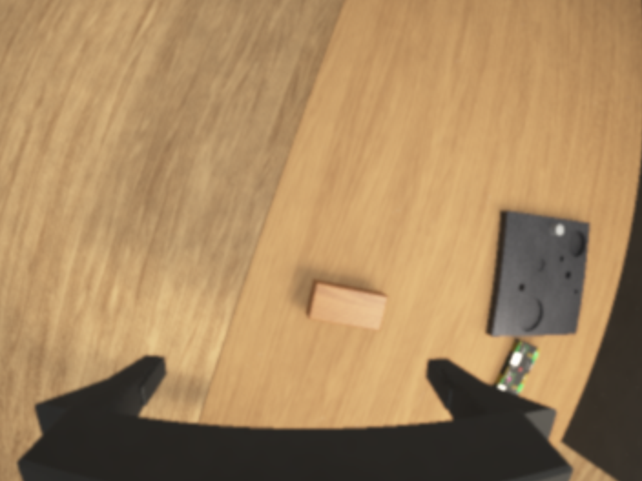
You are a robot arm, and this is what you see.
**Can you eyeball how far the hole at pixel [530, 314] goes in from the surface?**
0.8 cm

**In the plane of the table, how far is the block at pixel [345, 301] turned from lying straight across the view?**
12 deg

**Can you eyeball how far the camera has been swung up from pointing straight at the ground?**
8 deg

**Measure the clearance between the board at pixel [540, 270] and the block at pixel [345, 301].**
16.6 cm

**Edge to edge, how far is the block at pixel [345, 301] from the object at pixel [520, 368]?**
21.8 cm

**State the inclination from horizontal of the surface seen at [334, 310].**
0 deg

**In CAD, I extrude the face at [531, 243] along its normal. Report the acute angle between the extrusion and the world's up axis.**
0 deg

